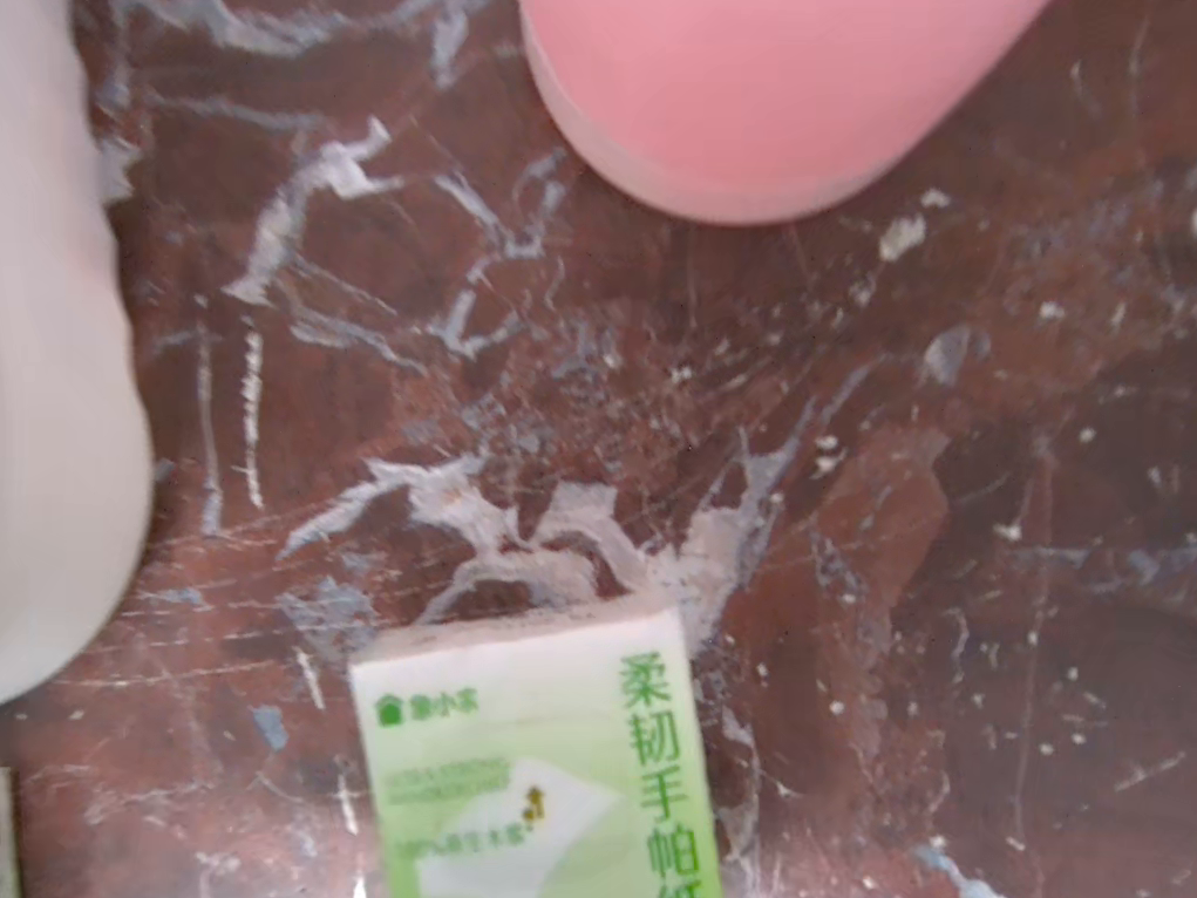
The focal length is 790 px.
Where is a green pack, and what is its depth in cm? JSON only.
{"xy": [535, 740], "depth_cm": 12.2}
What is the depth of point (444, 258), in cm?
15.3
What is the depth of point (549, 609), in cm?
15.1
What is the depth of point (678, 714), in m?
0.121
